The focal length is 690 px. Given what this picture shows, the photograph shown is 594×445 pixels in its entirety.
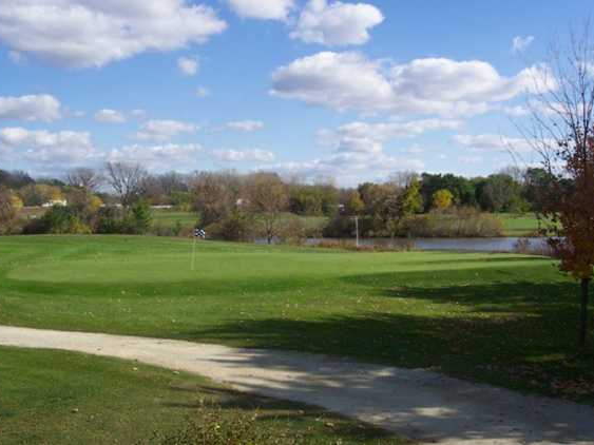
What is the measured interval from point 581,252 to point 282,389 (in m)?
6.06

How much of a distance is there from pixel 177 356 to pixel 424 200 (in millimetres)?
68610

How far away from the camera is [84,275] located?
22.7m

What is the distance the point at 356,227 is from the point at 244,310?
49.6 m

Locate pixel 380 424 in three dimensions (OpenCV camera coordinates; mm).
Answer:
(993, 2406, 8222)

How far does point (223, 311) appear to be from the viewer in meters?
17.0

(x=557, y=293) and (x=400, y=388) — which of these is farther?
(x=557, y=293)

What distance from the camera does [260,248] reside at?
3975 cm

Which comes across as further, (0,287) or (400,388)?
(0,287)

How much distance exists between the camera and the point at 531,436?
777 cm

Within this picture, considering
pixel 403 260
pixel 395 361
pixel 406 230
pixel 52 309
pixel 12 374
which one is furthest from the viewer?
pixel 406 230

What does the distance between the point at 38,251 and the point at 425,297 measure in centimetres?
2155

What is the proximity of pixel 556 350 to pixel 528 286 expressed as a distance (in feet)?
33.3

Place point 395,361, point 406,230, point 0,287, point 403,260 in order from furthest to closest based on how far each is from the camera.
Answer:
point 406,230 → point 403,260 → point 0,287 → point 395,361

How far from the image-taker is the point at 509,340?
13829 mm

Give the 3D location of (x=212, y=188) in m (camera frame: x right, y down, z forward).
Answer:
(-8.01, -3.25, 65.73)

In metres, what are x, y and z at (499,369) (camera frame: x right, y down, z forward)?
(3.25, 2.36, 11.07)

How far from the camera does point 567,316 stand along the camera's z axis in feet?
57.0

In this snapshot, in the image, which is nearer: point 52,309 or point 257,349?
point 257,349

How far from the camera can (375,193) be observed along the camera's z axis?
73211 mm

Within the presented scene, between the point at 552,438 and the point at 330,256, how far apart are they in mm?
23409

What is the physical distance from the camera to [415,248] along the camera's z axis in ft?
166

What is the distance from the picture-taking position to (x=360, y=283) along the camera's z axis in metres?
22.4
